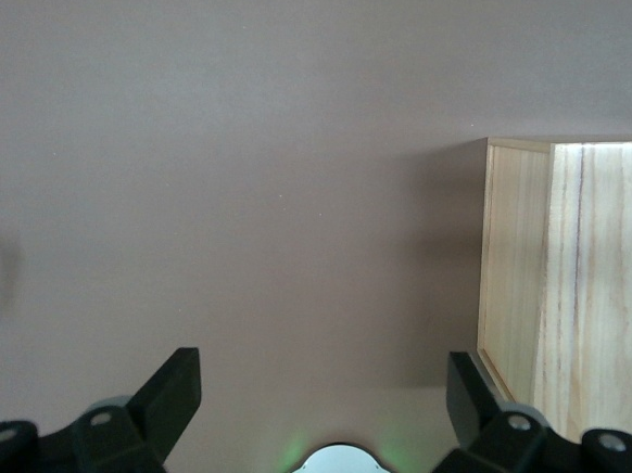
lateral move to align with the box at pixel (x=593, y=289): right 0.266 metres
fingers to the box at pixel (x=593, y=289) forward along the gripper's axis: 0.275 metres
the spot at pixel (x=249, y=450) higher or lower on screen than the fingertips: lower
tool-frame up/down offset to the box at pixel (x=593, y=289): down 0.038 metres
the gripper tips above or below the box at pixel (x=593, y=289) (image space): below
